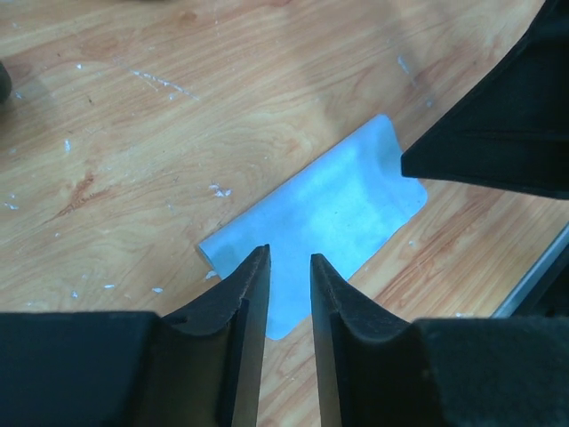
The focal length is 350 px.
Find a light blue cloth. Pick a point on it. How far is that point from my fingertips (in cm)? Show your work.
Where the fingertips would meet: pixel (288, 260), depth ≈ 14.9 cm
Light blue cloth: pixel (339, 209), depth ≈ 20.7 cm
Ahead = object depth − fingertip depth = 20.7 − 14.9 = 5.8 cm
Right of the fingertips ≈ 3.0 cm
Down from the fingertips ≈ -2.3 cm
Distance = √(ahead² + right² + down²) = √(5.8² + 3.0² + (-2.3)²) = 6.9 cm
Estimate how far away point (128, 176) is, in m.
0.168
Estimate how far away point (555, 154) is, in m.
0.143
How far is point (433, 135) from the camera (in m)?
0.170
